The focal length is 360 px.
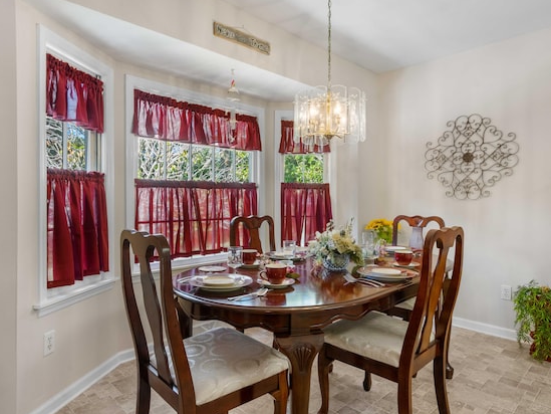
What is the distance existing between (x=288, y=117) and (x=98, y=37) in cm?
199

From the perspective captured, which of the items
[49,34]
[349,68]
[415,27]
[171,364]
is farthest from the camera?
[349,68]

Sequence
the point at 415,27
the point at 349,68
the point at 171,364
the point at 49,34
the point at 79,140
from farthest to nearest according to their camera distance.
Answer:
the point at 349,68 → the point at 415,27 → the point at 79,140 → the point at 49,34 → the point at 171,364

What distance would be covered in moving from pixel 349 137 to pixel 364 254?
2.79 ft

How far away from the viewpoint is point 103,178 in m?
2.60

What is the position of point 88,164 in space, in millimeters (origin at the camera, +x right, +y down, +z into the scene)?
(-1351, -309, 2582)

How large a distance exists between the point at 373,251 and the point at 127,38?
2185 mm

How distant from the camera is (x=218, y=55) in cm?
260

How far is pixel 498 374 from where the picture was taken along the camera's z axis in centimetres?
258

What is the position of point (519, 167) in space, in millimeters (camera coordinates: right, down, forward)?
(2194, -357, 3205)

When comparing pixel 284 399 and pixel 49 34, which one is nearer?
pixel 284 399

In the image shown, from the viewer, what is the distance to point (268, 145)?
3.78m

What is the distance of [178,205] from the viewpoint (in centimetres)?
308

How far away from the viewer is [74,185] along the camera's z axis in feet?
7.56

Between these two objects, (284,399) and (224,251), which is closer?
(284,399)

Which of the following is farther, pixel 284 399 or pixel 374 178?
pixel 374 178

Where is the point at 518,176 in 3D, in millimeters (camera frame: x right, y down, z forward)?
(2189, -276, 3212)

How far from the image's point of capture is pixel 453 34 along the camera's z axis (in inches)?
125

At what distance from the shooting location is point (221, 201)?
341 cm

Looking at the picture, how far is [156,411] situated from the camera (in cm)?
214

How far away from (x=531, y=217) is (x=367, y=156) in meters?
1.67

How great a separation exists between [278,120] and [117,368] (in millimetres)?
2686

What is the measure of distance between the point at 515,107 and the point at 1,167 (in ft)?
12.7
